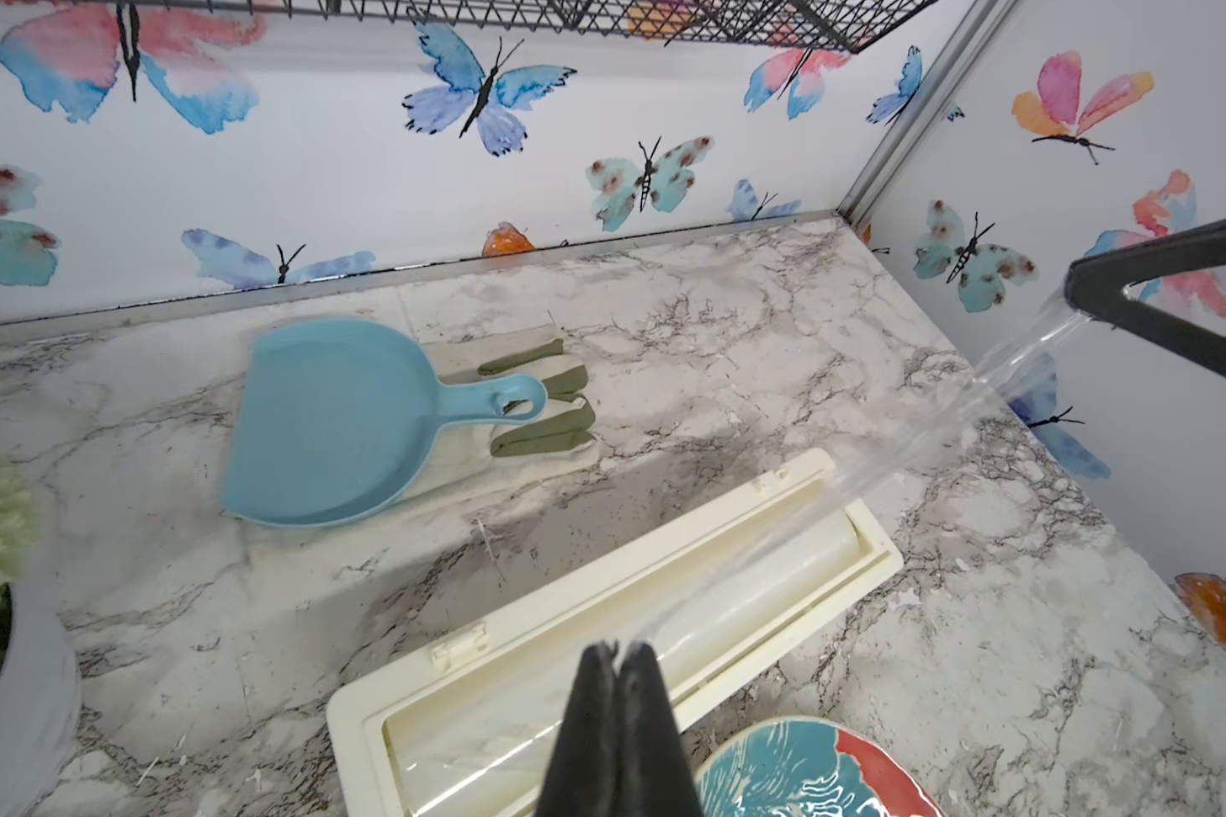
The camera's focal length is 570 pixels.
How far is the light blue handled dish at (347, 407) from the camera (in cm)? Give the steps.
Actual span ~ 12.5 cm
Edge pixels: (369, 514), (407, 337)
Apparent span = sqrt((407 - 369)**2 + (514 - 337)**2) = 181 px
Depth = focal length * actual span / apparent span = 570 * 12.5 / 181 = 39.4 cm
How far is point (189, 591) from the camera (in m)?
0.328
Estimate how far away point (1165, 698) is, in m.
0.480
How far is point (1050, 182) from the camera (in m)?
0.639
